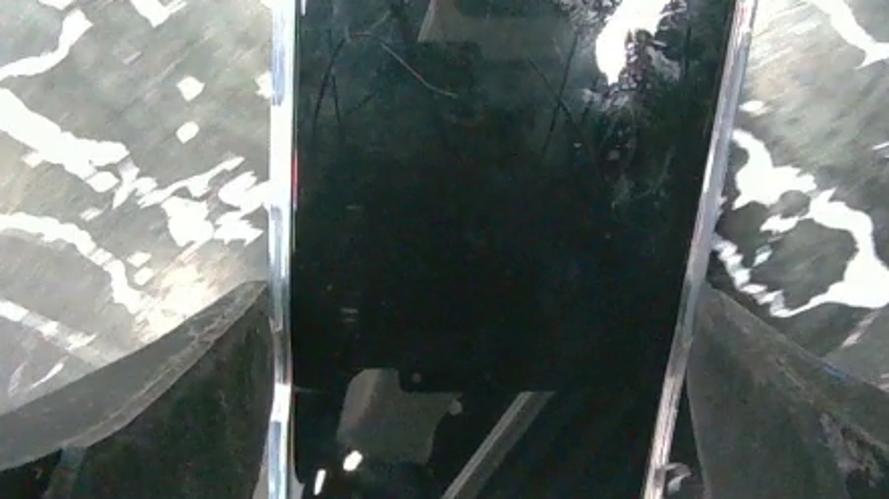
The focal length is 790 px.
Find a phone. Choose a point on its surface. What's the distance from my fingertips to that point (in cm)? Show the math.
Where the fingertips would meet: at (484, 307), depth ≈ 14.9 cm
Phone: at (516, 23), depth ≈ 13.0 cm
Ahead = object depth − fingertip depth = 13.0 − 14.9 = -1.9 cm
Right of the fingertips ≈ 0.5 cm
Down from the fingertips ≈ -4.9 cm
Total distance = √(ahead² + right² + down²) = √((-1.9)² + 0.5² + (-4.9)²) = 5.3 cm
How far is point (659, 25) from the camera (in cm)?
13.0
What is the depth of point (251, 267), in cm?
15.3
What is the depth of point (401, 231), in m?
0.141
